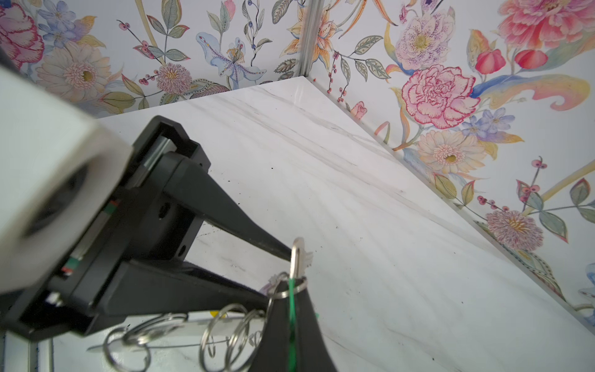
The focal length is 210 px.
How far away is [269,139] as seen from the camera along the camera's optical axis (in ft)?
1.755

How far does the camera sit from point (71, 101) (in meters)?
0.488

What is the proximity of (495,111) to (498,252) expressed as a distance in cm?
27.3

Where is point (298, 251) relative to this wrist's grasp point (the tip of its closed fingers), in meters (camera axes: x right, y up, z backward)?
(0.006, 0.011, -0.020)

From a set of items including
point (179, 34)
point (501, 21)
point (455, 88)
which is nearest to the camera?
point (501, 21)

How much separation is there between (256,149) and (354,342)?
39.4cm

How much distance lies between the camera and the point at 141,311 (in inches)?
3.35

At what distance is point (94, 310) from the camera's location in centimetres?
8.2

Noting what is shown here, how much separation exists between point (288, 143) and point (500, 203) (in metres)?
0.484

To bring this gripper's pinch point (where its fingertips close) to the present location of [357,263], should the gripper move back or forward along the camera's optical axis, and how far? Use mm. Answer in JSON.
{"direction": "forward", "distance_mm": 281}

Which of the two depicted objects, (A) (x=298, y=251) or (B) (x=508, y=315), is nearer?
(A) (x=298, y=251)

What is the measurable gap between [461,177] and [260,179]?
47.3cm

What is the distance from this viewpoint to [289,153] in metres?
0.516

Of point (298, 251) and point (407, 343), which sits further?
point (407, 343)

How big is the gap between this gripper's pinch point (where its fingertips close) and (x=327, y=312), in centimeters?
27.8

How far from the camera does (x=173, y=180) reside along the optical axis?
0.101 meters

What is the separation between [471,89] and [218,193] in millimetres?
546

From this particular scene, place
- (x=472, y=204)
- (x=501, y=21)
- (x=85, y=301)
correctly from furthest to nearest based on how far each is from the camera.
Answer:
(x=472, y=204)
(x=501, y=21)
(x=85, y=301)

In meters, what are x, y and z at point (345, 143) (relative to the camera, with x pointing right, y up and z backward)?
(0.152, 0.084, -0.573)

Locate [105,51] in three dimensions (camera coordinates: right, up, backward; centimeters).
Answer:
(-41.5, 26.1, -46.9)

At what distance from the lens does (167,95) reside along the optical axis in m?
0.602

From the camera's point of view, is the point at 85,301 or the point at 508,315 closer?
the point at 85,301

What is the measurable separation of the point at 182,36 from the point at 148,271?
61.6 centimetres

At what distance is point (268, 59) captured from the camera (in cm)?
70.8

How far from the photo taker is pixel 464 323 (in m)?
0.344

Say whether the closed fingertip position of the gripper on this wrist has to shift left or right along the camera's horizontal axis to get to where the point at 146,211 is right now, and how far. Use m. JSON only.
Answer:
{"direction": "left", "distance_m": 0.064}

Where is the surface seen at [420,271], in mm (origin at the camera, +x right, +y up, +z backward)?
(244, -166, -387)
